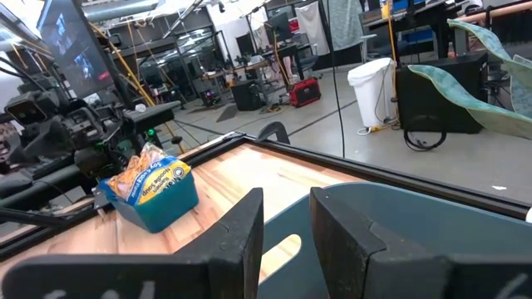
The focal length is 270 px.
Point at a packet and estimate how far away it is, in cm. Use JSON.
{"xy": [155, 169], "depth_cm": 49.4}
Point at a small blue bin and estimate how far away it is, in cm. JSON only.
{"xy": [154, 214], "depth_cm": 47.8}
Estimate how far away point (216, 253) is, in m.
0.058
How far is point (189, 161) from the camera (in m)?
0.762
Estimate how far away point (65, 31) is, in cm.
107.6
